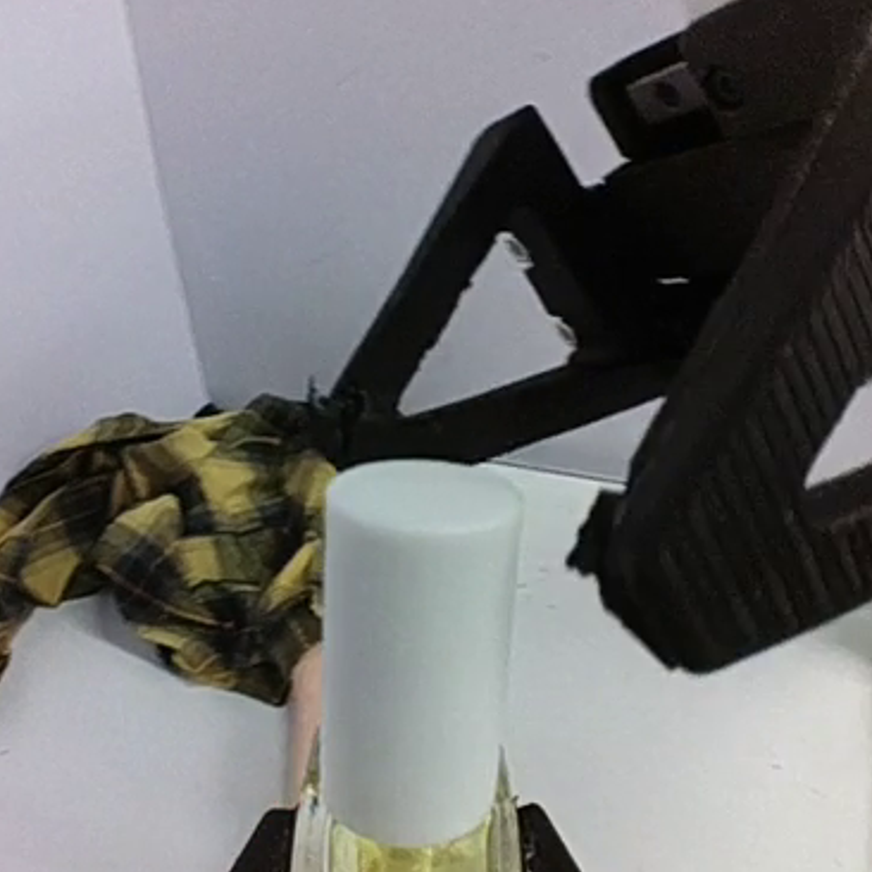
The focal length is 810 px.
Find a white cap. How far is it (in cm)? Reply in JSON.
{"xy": [422, 534], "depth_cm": 6.0}
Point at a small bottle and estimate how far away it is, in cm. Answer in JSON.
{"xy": [408, 844], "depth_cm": 6.9}
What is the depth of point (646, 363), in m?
0.16
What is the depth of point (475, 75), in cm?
63.4
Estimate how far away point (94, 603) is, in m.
0.67
